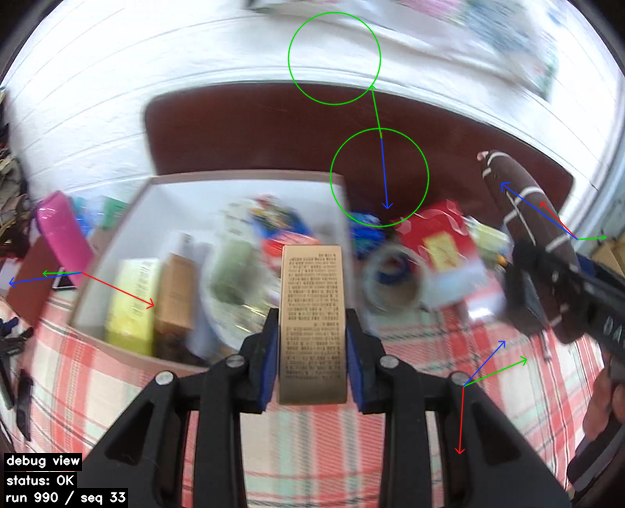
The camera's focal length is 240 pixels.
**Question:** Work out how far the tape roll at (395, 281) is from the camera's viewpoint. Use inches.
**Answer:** 12.6 inches

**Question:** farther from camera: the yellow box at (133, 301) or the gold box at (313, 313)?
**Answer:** the yellow box

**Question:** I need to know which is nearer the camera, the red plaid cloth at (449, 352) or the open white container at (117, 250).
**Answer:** the open white container

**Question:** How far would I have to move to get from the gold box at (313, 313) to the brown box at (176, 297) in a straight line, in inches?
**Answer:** 5.9 inches

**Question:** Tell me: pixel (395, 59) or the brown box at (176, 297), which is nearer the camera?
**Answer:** the brown box at (176, 297)

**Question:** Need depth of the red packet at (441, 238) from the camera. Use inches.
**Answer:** 12.0 inches

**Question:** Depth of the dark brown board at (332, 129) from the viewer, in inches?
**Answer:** 11.3 inches

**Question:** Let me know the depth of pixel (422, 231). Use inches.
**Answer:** 12.6 inches

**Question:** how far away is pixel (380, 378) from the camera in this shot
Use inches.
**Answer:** 2.7 inches

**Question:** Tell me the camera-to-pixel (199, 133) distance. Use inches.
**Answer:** 9.9 inches

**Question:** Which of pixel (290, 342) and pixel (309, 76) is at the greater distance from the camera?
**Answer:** pixel (309, 76)

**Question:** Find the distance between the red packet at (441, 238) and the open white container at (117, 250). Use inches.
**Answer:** 17.4 inches

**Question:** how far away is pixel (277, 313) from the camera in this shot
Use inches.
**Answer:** 4.3 inches

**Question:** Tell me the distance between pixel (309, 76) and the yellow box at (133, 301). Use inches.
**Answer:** 13.5 inches

